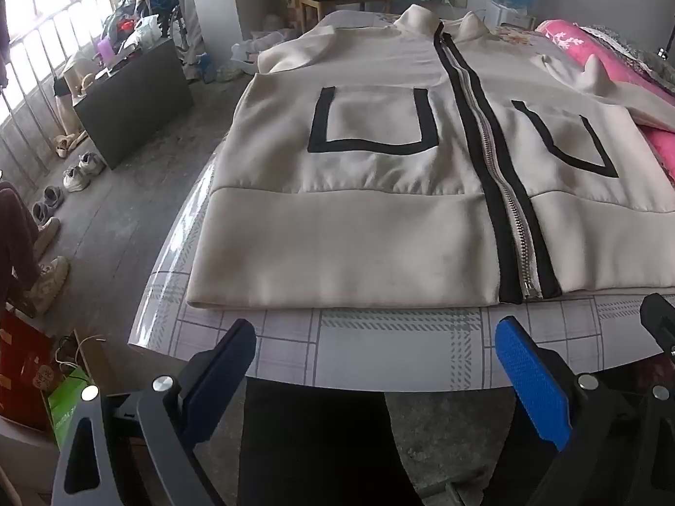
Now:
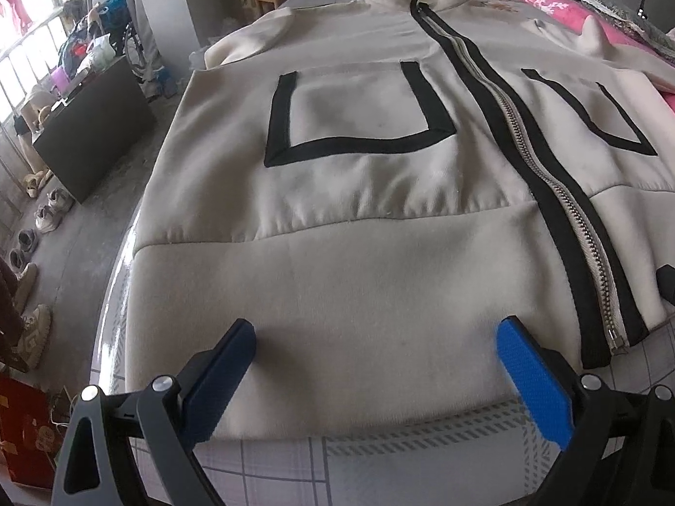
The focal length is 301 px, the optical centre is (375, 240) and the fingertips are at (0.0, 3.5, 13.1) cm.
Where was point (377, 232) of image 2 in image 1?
[374, 197]
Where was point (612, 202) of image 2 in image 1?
[548, 202]
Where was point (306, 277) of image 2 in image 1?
[327, 217]
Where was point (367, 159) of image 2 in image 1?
[376, 155]
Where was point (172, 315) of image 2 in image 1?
[238, 228]
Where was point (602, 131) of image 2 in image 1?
[564, 153]
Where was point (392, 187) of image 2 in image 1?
[389, 174]
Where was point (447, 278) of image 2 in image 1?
[413, 230]
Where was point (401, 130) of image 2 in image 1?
[402, 139]
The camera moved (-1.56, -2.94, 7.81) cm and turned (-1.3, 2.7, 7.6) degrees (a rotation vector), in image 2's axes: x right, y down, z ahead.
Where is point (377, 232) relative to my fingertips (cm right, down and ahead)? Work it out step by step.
Same point in image 1: (374, 197)
Lens distortion: small
Corrected for the turn = (374, 197) rotated by (1.3, -2.7, -7.6) degrees = (354, 191)
Parallax in y = 191 − 232 = -41 px
Pixels from centre = 191 − 240 = -49 px
Depth = (focal length × move down − pixels from centre × move ahead) / parallax = (301 × (-2.94) − (-49) × 7.81) / (-41) = (-884.94 − (-382.69)) / (-41) = -502.25 / (-41) = 12.2 cm
Right of the camera = (x − centre x) × depth / focal length = (377 − 375) × 12.2 / 301 = 0.1 cm
Down from the camera = (y − centre y) × depth / focal length = (232 − 240) × 12.2 / 301 = -0.3 cm
Offset = (right, down, depth) − fingertips = (0.1, -0.3, 12.2) − (0.0, 3.5, 13.1) = (0.1, -3.8, -0.9) cm
Between the fingers? no
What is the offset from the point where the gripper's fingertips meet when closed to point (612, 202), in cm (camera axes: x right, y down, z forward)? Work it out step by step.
Same point in image 1: (548, 202)
Lens distortion: too large to triangulate
Depth ≈ 12.9 cm
Right of the camera ≈ 13.3 cm
Down from the camera ≈ -2.1 cm
Offset = (right, down, depth) − fingertips = (13.3, -2.1, 12.9) − (0.0, 3.5, 13.1) = (13.3, -5.6, -0.2) cm
Between the fingers? no
